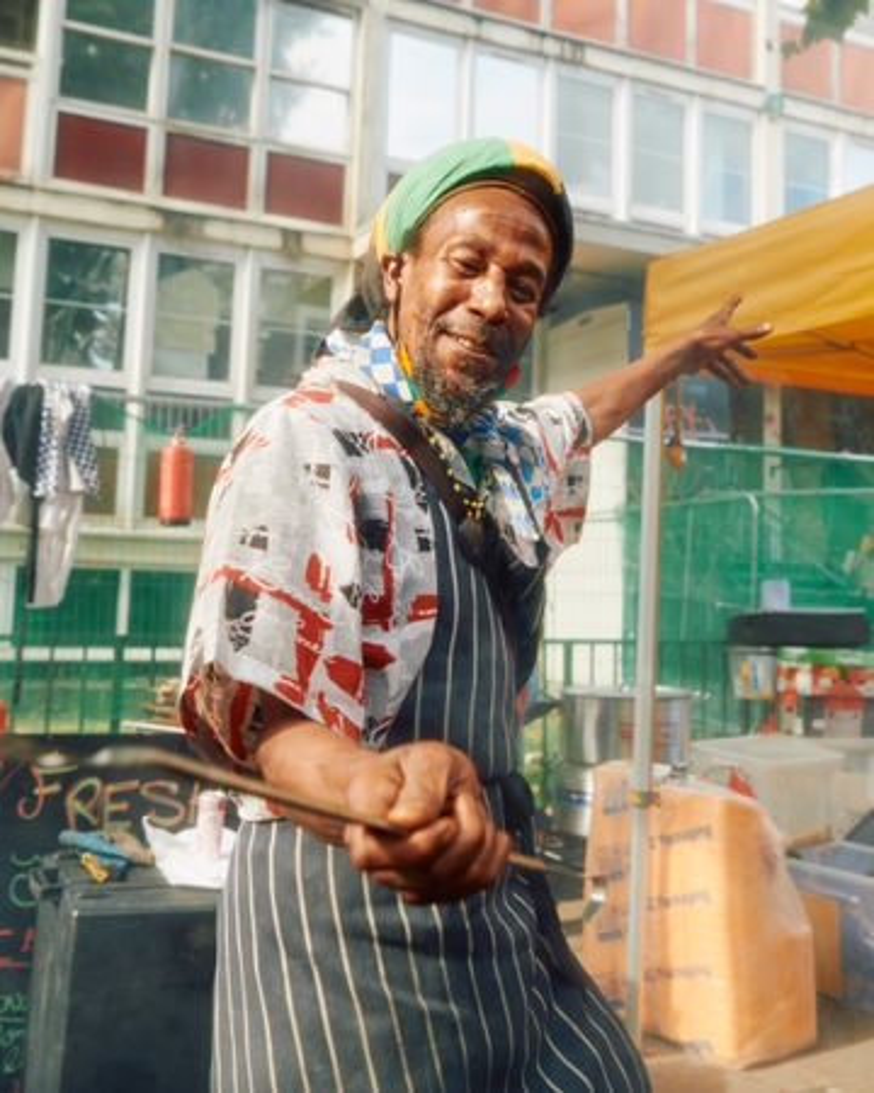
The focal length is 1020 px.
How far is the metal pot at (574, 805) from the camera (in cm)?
537.1
